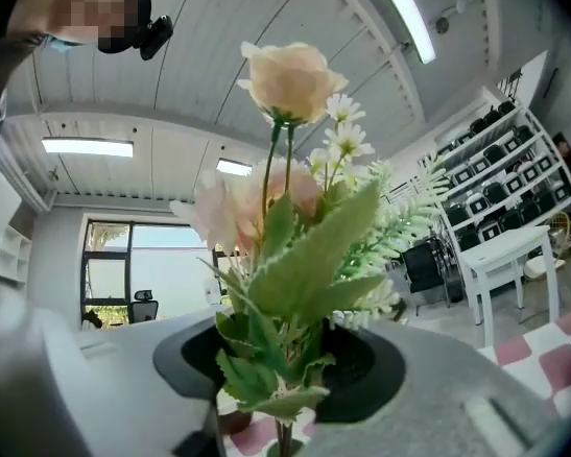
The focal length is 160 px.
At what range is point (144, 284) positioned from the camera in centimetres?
218.8

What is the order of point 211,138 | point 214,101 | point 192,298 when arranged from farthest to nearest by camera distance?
point 192,298, point 211,138, point 214,101

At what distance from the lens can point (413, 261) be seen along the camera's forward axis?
2.11m

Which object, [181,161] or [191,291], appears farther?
[191,291]

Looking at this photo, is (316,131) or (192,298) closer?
(316,131)

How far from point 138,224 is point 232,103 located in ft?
9.44

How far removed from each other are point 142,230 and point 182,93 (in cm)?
267.1

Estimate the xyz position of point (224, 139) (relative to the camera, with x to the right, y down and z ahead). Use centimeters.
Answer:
(-71.8, -107.3, 166.7)

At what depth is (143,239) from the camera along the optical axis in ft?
8.02

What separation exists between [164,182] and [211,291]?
202.9 cm

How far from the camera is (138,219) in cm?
238.2

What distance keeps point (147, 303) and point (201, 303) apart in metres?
1.09

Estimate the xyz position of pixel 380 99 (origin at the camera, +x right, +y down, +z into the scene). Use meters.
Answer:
(1.359, -1.816, 1.674)

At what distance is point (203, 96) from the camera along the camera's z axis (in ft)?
4.11

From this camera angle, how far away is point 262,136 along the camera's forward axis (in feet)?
6.52

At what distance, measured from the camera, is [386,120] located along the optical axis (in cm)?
204.7

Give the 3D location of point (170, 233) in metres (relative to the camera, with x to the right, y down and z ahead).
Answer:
(-2.401, 0.100, 2.855)

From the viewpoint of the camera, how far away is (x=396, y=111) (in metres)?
1.86

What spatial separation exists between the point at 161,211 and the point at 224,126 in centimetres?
207.4

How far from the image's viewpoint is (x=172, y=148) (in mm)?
1698

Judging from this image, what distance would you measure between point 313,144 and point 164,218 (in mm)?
3079

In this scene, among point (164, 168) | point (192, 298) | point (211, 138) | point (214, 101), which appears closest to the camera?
point (214, 101)

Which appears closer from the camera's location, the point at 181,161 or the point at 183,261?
the point at 181,161
